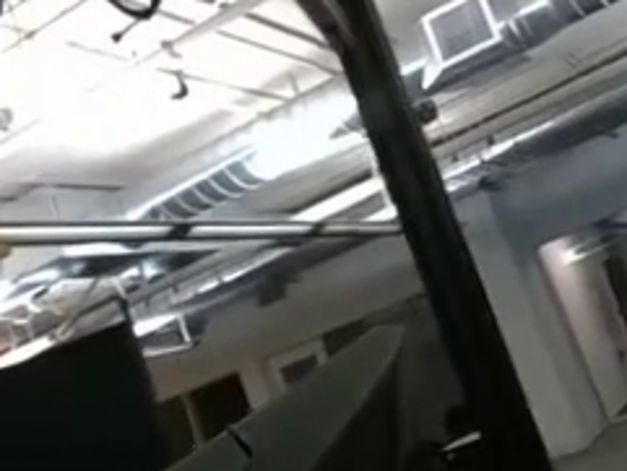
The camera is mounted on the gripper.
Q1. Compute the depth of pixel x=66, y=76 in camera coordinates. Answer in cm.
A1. approx. 397 centimeters

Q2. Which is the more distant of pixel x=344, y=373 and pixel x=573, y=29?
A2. pixel x=573, y=29

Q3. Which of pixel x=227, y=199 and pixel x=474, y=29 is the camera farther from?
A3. pixel x=227, y=199

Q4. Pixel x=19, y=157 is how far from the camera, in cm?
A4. approx. 458 centimeters

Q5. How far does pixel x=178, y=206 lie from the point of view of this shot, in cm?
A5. approx. 505 centimeters

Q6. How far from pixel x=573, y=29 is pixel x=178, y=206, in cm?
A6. approx. 245 centimeters

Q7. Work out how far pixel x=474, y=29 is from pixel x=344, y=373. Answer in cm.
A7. approx. 416 centimeters

